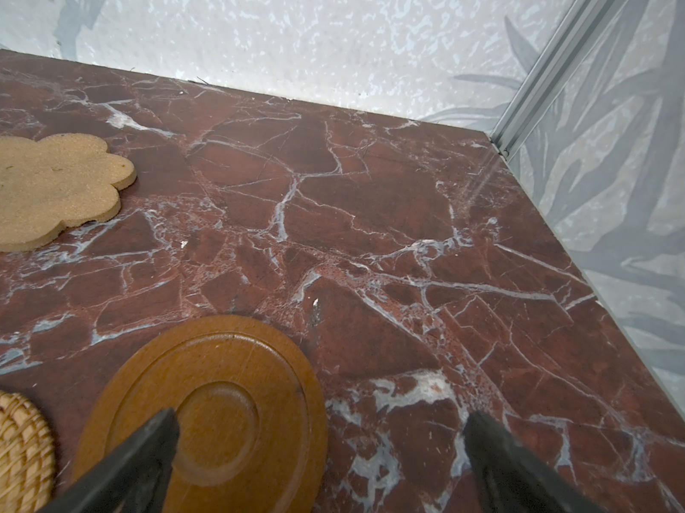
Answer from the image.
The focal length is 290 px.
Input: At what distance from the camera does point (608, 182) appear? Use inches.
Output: about 13.6 in
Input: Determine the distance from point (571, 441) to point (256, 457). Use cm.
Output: about 18.4 cm
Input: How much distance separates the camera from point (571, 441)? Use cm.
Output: about 18.4 cm
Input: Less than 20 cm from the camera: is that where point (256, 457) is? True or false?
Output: true
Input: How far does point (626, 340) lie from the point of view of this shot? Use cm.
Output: about 24.6 cm
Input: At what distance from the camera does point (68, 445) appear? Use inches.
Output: about 4.7 in
